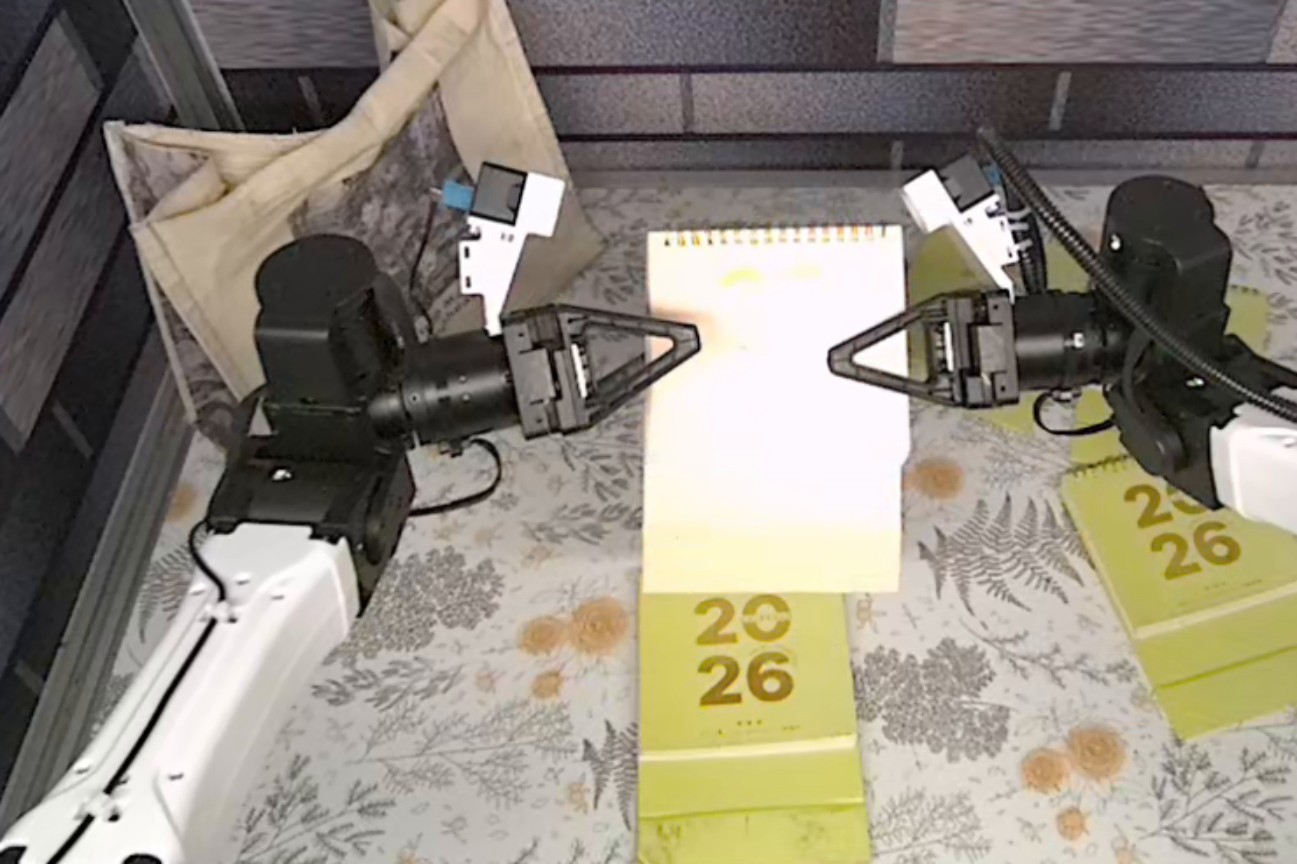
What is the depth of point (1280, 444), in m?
0.62
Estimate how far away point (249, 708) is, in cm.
49.9
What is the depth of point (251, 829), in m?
0.85
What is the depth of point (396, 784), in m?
0.87
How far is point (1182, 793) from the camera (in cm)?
87.0
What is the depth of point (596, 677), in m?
0.92
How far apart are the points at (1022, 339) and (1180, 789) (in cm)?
37.3
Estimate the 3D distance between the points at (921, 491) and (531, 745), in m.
0.35
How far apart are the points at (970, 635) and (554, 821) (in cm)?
32.1
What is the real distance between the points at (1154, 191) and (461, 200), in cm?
37.6
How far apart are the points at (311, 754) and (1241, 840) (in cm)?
63.9
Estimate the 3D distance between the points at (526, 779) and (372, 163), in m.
0.45
